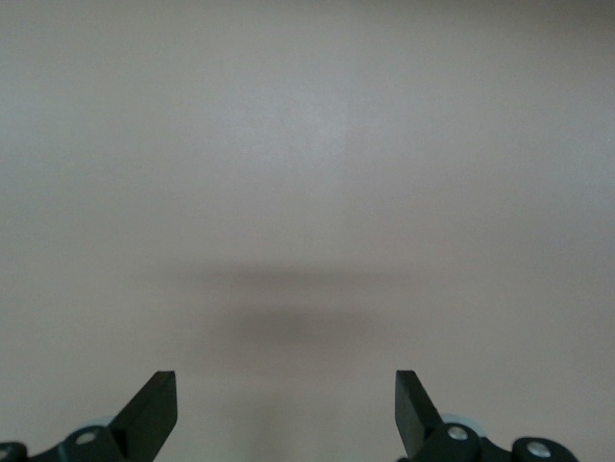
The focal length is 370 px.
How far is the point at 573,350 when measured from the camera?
631mm

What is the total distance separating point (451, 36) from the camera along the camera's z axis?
0.550 m

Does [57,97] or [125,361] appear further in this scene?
[125,361]

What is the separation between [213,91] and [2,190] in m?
0.370

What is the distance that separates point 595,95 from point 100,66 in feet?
2.469

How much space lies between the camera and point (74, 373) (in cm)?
63.2

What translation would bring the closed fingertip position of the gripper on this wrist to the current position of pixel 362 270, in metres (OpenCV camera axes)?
(0.095, -0.004, 0.443)

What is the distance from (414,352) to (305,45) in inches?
20.50

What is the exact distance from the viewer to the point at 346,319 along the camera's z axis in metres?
0.620

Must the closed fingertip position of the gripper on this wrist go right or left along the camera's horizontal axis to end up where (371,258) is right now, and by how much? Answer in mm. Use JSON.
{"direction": "right", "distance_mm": 109}

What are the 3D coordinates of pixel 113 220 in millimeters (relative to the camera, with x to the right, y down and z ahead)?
(-314, -23, 591)

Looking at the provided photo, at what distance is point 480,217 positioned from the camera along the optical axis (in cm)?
59.4

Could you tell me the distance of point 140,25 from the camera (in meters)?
0.545

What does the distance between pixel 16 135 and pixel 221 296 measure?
1.316 feet

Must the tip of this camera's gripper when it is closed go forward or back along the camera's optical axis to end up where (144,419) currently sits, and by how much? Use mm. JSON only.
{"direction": "back", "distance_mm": 42}

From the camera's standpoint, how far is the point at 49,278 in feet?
1.986

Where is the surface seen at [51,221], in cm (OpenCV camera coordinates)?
(-41.5, -2.1, 59.1)

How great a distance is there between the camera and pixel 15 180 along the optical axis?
580 millimetres

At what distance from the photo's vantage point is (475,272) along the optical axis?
60.8cm

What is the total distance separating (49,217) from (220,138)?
0.997 ft

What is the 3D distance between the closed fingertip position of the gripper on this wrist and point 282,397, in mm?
526

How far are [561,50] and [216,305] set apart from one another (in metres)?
0.664

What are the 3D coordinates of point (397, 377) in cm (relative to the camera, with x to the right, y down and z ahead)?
(3.6, 5.8, 15.2)

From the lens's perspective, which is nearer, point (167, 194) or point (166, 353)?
point (167, 194)

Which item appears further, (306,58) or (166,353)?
(166,353)
